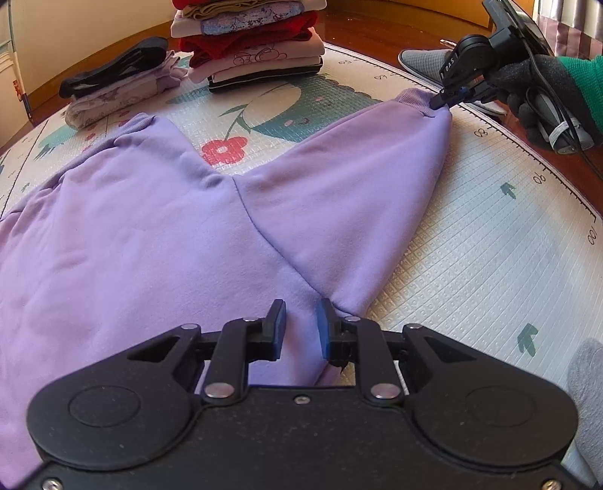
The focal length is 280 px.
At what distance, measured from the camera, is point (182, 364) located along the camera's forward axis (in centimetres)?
7.2

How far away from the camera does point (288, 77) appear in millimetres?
413

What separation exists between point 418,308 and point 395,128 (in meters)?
0.21

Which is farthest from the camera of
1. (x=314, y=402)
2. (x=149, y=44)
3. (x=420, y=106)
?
(x=149, y=44)

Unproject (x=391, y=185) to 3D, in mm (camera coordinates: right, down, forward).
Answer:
(72, -48, 222)

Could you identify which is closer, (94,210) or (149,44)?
(94,210)

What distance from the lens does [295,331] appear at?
15.3 cm

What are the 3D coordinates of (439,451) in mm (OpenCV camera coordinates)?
(27, 41, 39)

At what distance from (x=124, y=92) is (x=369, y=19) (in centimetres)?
115.5

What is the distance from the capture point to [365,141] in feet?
0.88

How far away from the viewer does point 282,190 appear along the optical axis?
0.22 metres

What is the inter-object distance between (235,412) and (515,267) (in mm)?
230

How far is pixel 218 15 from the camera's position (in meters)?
0.28

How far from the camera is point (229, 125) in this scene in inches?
12.60

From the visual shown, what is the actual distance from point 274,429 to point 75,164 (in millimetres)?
416

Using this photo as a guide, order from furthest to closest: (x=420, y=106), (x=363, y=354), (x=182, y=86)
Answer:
(x=182, y=86) → (x=420, y=106) → (x=363, y=354)

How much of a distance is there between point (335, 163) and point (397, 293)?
13.0 cm

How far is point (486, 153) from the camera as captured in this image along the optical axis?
0.902 ft

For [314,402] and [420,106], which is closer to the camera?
[314,402]

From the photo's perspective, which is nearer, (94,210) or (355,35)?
(94,210)

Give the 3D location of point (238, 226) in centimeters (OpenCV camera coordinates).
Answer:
(-4.7, -1.2, 20.1)

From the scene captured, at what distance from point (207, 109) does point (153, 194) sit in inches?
7.44

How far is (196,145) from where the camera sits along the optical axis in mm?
299
